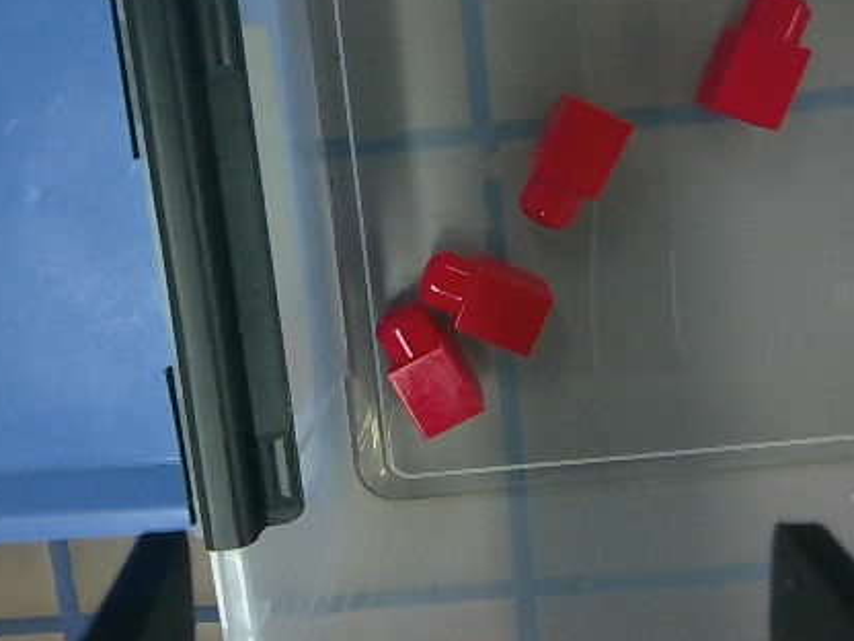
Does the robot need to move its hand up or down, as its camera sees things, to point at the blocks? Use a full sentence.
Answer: To line up on the blocks, the camera view shows the gripper should go up.
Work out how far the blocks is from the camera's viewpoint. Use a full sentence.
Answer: Looking through the camera, the blocks is about 41.2 cm away.
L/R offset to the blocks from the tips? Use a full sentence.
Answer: The arm's lateral step to align the jaws with the blocks is 6.3 cm right.
